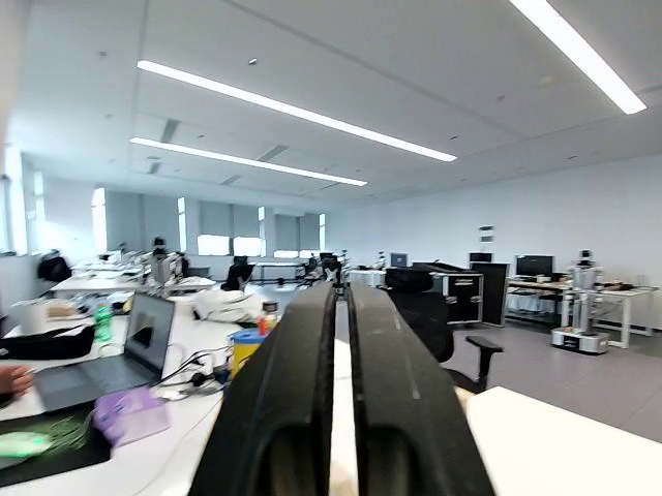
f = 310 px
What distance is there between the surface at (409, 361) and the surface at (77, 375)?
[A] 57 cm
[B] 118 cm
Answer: [B]
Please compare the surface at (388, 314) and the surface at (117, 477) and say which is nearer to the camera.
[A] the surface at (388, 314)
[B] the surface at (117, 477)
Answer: [A]
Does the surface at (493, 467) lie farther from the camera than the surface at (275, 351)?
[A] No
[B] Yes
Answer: [B]
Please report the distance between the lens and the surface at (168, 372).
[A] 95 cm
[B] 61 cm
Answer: [A]
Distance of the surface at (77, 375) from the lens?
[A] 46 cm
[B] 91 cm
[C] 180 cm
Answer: [B]
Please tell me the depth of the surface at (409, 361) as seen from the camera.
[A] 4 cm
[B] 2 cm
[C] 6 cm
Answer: [C]
